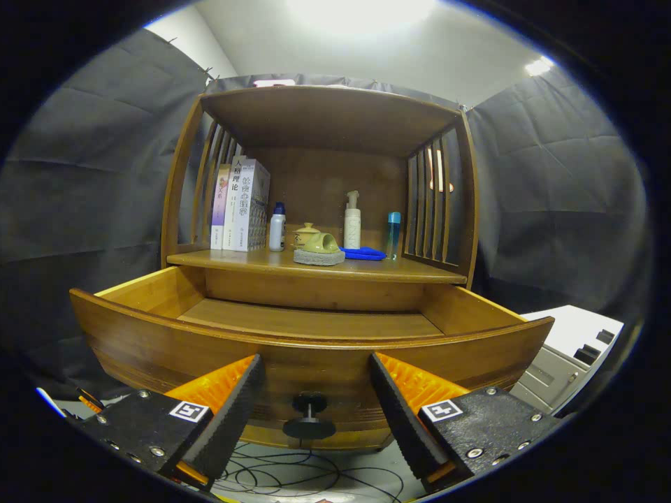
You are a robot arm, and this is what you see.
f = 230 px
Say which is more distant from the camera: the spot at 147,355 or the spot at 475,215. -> The spot at 475,215
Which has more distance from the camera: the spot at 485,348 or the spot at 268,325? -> The spot at 268,325
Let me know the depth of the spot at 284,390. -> ~14.0 cm
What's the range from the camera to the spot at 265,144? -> ~61.0 cm
